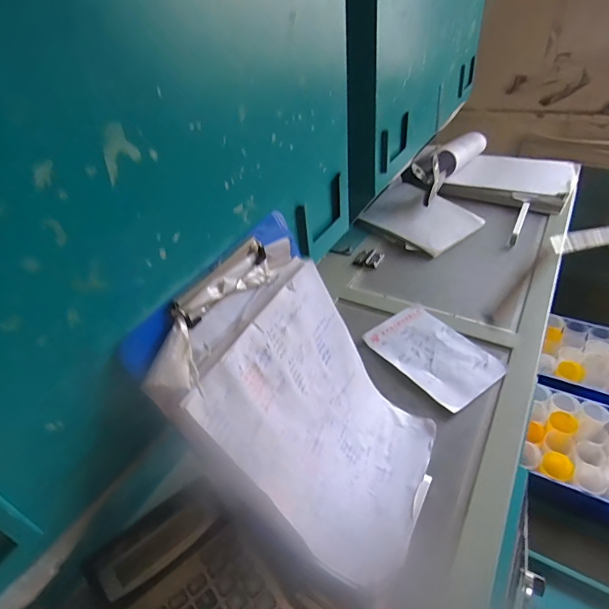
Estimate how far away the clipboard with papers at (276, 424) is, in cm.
41.4
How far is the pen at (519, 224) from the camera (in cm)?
88.4
